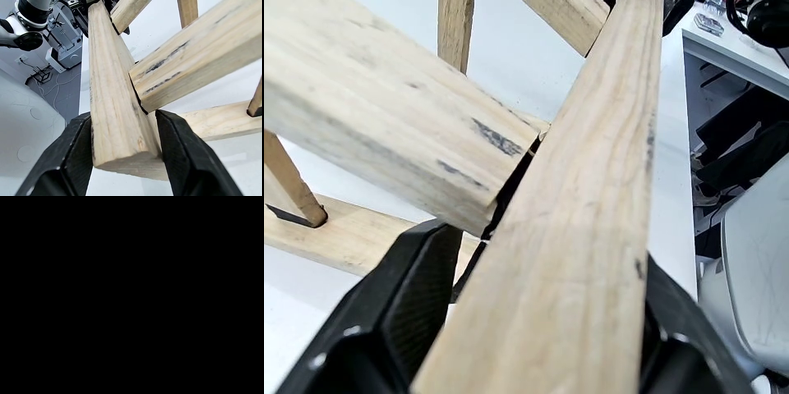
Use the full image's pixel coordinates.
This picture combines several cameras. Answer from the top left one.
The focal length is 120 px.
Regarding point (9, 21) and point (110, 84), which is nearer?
point (110, 84)

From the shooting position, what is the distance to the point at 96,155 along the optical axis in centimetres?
6.6

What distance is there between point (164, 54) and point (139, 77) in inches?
0.82

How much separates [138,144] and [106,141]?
0.02 metres

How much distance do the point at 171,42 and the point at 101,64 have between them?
5.5 centimetres

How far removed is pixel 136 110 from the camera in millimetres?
72

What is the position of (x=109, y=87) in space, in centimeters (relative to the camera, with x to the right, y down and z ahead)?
(-1.4, -1.2, 8.4)

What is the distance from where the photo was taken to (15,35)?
0.922 feet

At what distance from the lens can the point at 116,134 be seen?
0.07 meters

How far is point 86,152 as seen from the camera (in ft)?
0.22

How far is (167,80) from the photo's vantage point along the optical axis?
0.07 m

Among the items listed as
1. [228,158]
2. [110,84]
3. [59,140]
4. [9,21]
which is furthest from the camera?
[9,21]

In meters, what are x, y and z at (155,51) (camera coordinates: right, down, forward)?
(0.018, -0.038, 0.088)

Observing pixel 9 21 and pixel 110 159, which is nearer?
pixel 110 159

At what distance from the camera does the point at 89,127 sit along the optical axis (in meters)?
0.07

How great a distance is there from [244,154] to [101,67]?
18.9cm

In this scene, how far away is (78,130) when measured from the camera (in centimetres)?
6.4
